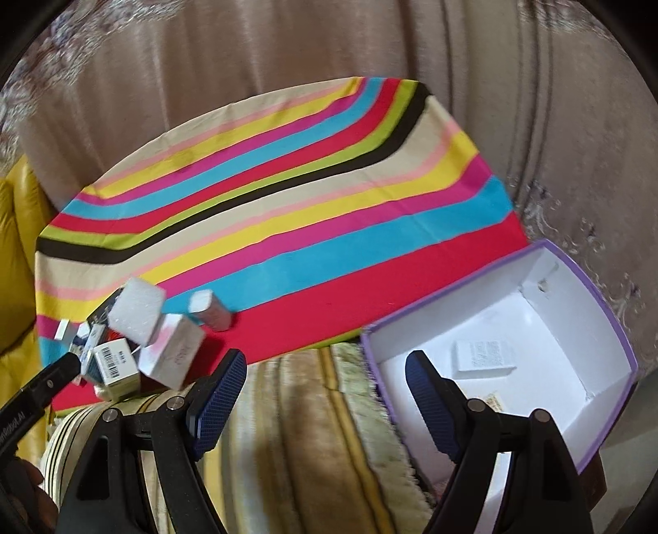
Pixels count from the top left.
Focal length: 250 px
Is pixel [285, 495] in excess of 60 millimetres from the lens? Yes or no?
yes
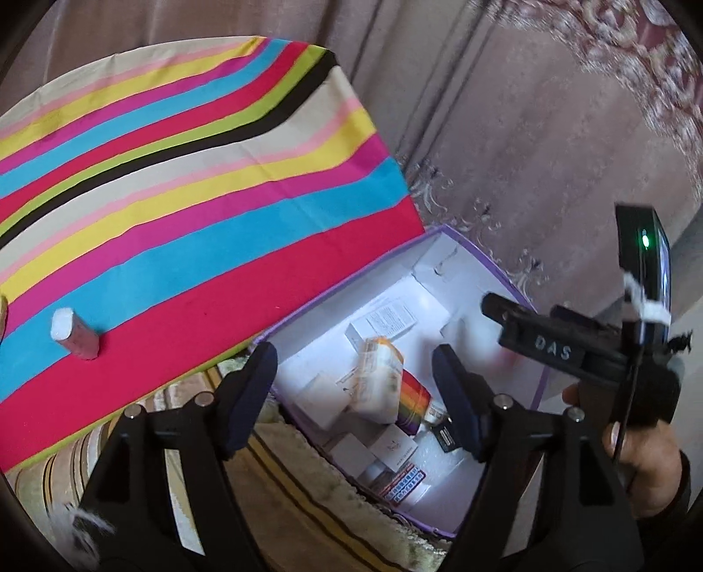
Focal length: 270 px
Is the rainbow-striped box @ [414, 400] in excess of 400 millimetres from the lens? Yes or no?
no
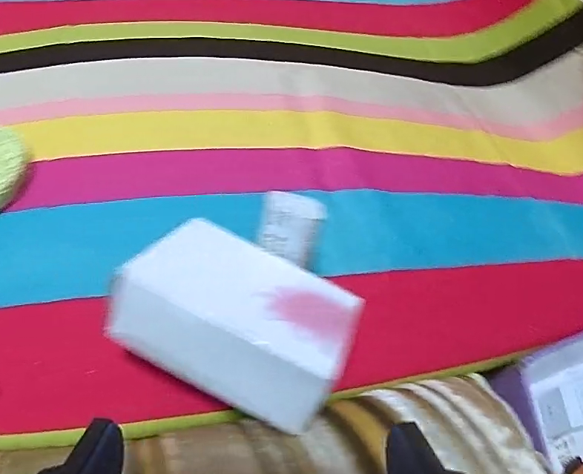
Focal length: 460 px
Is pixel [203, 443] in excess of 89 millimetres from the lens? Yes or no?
yes
